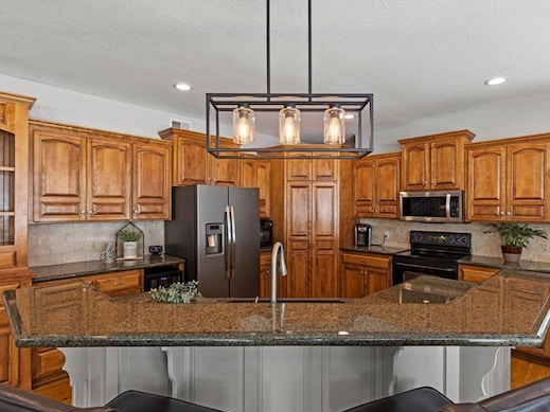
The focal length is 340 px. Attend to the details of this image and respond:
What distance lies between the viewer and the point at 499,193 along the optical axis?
138 inches

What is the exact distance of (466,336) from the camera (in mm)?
1124

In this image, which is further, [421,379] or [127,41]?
[127,41]

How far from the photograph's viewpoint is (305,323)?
1.26 meters

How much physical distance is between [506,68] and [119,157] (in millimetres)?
3601

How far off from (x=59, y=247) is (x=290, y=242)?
2630 millimetres

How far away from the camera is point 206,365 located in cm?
148

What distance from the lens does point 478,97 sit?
353cm

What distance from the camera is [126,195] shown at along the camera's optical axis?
11.6ft

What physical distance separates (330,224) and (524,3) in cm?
320

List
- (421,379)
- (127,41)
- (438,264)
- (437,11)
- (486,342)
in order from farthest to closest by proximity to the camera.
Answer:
(438,264) > (127,41) > (437,11) > (421,379) > (486,342)

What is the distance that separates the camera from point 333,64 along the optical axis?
272 cm

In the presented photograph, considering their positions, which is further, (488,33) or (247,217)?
(247,217)

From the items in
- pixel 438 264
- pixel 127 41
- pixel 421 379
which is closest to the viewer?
pixel 421 379

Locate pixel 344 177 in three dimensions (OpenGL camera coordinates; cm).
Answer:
(100, 41, -484)

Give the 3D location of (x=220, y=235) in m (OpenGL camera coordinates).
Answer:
(-0.59, -0.33, -3.80)

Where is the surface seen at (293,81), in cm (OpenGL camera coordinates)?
(17, 113, -308)

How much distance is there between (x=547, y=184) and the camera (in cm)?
321

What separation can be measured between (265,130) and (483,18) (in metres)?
3.47

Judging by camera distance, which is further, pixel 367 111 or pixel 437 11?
pixel 367 111

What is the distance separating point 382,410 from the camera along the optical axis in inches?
47.2

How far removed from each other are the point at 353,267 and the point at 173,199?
2470 millimetres

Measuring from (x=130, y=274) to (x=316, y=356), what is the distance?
2.36 metres
